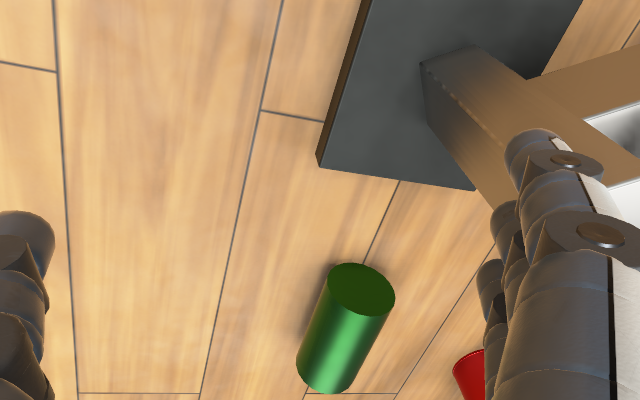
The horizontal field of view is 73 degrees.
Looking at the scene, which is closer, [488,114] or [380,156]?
[488,114]

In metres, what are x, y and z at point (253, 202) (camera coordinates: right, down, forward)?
(-0.056, 0.002, 0.365)

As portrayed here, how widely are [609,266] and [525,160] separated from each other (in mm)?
51

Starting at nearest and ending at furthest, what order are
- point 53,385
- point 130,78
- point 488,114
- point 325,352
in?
point 488,114 < point 130,78 < point 325,352 < point 53,385

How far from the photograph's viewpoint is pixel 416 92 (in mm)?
306

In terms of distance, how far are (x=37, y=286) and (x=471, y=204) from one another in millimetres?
365

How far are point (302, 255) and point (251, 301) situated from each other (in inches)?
3.01

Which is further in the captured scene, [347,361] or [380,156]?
[347,361]

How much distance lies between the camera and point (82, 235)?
0.358 m

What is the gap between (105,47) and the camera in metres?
0.276

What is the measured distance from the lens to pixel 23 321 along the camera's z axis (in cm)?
9.2

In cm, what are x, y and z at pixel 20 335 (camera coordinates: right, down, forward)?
(-5.6, 2.6, 8.2)

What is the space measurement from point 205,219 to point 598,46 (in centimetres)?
33.6

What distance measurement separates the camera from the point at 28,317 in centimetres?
9.5

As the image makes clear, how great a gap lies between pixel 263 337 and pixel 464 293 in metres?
0.226

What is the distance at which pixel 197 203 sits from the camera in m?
0.356

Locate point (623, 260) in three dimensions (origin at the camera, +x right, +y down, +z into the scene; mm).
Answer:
(47, 9, 68)

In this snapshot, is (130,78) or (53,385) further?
(53,385)

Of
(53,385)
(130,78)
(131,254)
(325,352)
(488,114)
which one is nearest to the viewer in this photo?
(488,114)

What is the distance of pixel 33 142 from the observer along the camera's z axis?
0.305 m

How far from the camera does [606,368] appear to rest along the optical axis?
49mm

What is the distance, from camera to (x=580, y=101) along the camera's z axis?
0.211 metres

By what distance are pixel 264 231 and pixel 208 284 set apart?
3.22 inches
